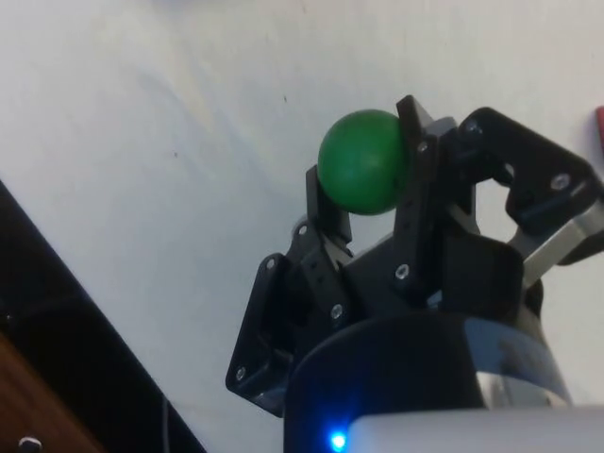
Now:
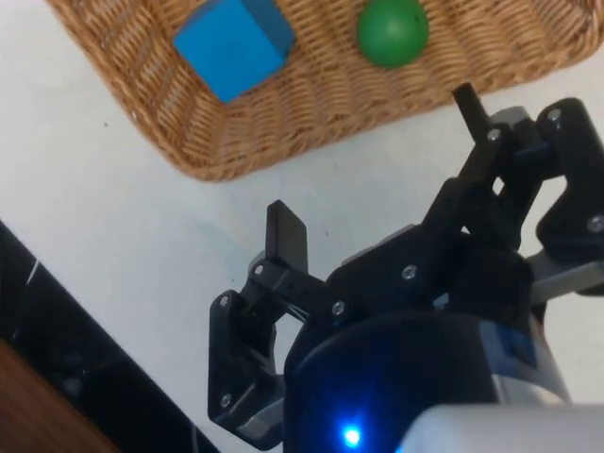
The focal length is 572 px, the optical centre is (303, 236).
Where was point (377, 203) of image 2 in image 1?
[345, 63]
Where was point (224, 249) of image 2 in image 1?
[168, 112]
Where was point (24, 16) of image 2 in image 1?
out of view
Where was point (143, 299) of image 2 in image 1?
[71, 171]
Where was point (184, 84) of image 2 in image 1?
out of view
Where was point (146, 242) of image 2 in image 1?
[78, 95]
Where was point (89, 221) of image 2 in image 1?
[13, 62]
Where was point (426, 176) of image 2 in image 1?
[402, 33]
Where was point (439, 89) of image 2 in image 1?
out of view
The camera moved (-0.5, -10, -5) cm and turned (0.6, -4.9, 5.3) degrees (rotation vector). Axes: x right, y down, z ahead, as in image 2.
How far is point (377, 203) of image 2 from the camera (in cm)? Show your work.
Match in image 1: (345, 63)
Lens distortion: small
With the camera's turn undone = (345, 63) rotated by (-0.6, 4.9, -5.3) degrees = (378, 63)
Disparity in y = 63 - 203 = -140 px
Pixels from centre = 63 - 236 = -173 px
Depth = (focal length * move down - pixels from centre * move ahead) / disparity = (572 * (-10) - (-173) * (-5)) / (-140) = (-5720 - 865) / (-140) = -6585 / (-140) = 47.0 cm
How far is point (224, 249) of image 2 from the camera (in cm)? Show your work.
Match in image 1: (168, 112)
Lens distortion: small
With the camera's turn undone = (168, 112) rotated by (-0.6, 4.9, -5.3) degrees = (209, 131)
Disparity in y = 131 - 249 = -118 px
Pixels from centre = 131 - 236 = -105 px
Depth = (focal length * move down - pixels from centre * move ahead) / disparity = (572 * (-10) - (-105) * (-5)) / (-118) = (-5720 - 525) / (-118) = -6245 / (-118) = 52.9 cm
